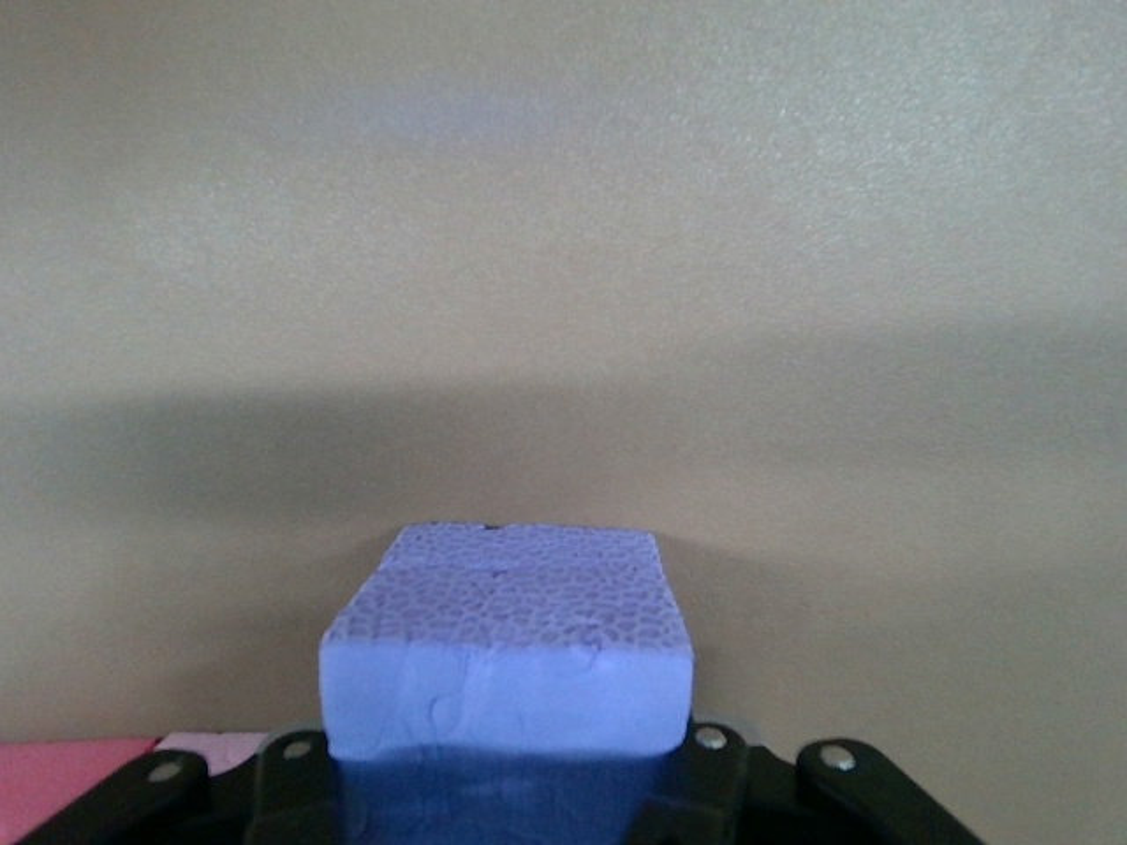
Input: Which edge should a side-to-side scan start from, left or right, if the purple block at 518,638 is meant to come ahead of the pink block at 44,775?
Output: right
Input: If the purple block at 518,638 and the pink block at 44,775 were lined up directly in front of the lens without changing how far each is from it, which would stay fully visible, the pink block at 44,775 or the purple block at 518,638?
Output: the purple block
Input: Camera's view: is rightward or leftward the way to push the purple block at 518,638 so it ends up touching the pink block at 44,775?
Output: leftward
